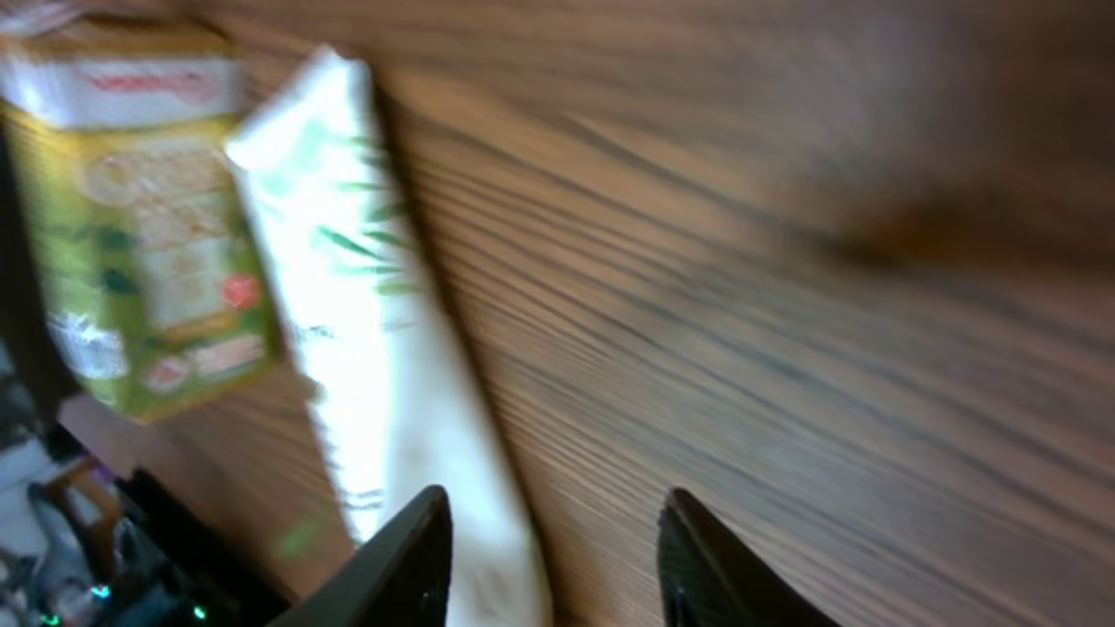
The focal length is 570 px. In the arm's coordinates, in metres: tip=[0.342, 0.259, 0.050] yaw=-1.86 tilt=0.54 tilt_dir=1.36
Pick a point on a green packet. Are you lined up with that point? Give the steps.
Green packet: pixel (122, 96)
Spot straight below the gripper: (674, 361)
Offset right in the image ≈ -0.158 m
Offset up in the image ≈ 0.056 m
Image right, in the arm's axes = (cos(yaw), sin(yaw)) = (cos(-1.86), sin(-1.86)) = (-0.285, -0.958)
Image up, in the arm's axes = (-sin(yaw), cos(yaw)) = (0.958, -0.285)
Move = offset right · image right + offset up · image up = -0.158 · (-0.285, -0.958) + 0.056 · (0.958, -0.285) = (0.099, 0.135) m
Target = tip + move = (0.342, 0.259) + (0.099, 0.135) = (0.441, 0.394) m
Length of the move = √(0.099² + 0.135²) = 0.167 m
Lined up (within 0.02 m)? 0.167 ≥ 0.02, so no
